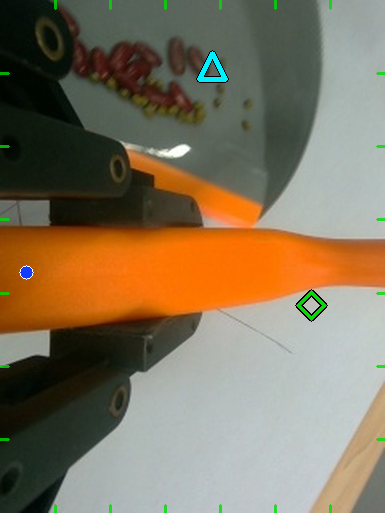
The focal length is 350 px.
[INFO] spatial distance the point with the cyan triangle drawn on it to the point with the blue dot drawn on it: 0.17 meters
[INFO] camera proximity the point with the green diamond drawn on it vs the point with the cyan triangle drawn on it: the point with the cyan triangle drawn on it
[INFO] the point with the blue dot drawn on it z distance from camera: 0.07 meters
